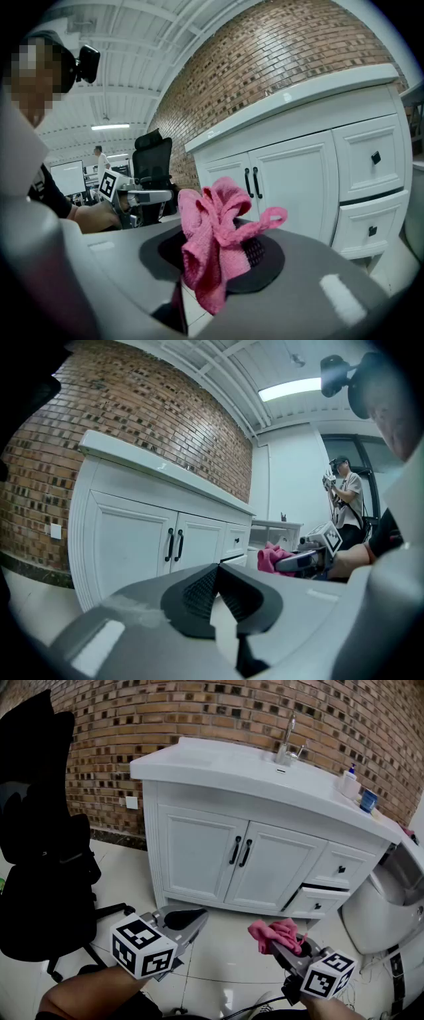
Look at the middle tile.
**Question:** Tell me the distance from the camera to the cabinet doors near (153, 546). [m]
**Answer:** 0.294 m

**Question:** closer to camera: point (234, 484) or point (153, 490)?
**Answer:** point (153, 490)

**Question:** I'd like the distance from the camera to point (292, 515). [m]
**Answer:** 1.297 m

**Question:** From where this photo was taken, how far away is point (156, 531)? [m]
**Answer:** 0.303 m

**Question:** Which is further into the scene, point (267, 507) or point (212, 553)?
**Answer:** point (267, 507)

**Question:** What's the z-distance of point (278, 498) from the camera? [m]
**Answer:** 1.483 m

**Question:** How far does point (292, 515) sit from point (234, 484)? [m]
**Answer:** 1.030 m

